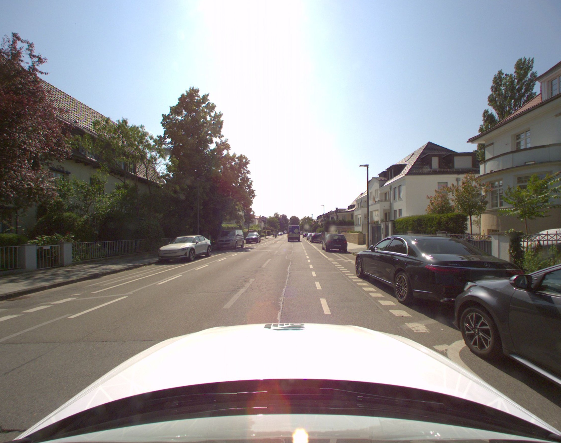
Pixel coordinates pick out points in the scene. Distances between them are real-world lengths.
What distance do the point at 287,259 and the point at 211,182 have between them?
52.3 feet

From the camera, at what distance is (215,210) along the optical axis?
2729 centimetres

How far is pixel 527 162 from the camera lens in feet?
45.5

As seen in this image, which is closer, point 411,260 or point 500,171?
point 411,260

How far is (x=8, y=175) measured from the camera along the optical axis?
7743 millimetres

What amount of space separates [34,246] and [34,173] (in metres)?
3.38

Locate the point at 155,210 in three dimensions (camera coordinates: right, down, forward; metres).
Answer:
(-10.85, -0.92, 21.27)

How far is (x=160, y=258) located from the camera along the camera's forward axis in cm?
1332

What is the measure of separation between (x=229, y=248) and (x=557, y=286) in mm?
23350

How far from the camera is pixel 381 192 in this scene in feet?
124

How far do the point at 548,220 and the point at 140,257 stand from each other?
912 inches

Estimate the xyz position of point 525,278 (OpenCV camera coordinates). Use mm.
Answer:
(2509, 582, 2485)

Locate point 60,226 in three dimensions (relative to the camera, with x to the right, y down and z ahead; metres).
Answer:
(-12.15, 0.28, 13.53)

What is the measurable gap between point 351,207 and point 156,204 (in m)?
58.8

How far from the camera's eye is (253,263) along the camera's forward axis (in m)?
12.1

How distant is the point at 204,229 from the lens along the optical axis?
29.6m

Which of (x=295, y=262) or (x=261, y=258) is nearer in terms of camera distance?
(x=295, y=262)

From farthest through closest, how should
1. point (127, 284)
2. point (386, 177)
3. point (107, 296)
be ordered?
point (386, 177) → point (127, 284) → point (107, 296)

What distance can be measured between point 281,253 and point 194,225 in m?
12.4

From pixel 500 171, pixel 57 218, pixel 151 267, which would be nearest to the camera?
pixel 151 267

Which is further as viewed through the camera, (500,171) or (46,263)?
(500,171)

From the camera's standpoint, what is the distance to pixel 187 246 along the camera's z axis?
1367cm

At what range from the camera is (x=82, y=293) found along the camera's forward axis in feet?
21.0
